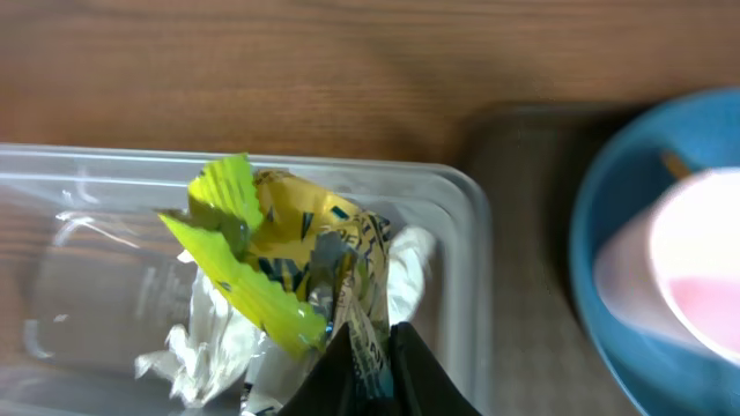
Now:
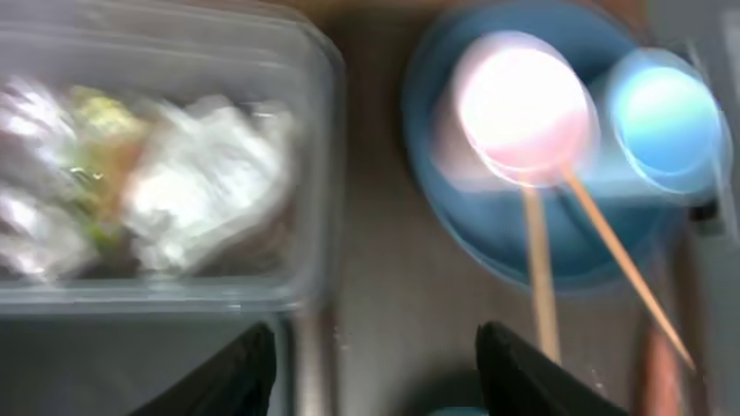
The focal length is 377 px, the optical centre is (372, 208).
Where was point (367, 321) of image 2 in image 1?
out of view
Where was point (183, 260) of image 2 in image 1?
hidden
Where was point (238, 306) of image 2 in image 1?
out of view
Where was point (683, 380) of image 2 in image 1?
out of view
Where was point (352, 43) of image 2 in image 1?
[497, 158]
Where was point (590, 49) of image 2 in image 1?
out of view
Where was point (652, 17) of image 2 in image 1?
out of view
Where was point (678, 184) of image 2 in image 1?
out of view
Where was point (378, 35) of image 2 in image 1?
[527, 147]
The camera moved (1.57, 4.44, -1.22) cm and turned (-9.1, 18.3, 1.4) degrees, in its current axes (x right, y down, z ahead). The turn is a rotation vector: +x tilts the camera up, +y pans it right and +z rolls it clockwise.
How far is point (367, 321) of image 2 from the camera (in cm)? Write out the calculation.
Match in image 1: out of view, so can't triangulate
Depth ≈ 25.5 cm
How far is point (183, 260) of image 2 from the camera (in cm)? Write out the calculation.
Match in image 1: hidden, so can't triangulate
Depth ≈ 23.3 cm
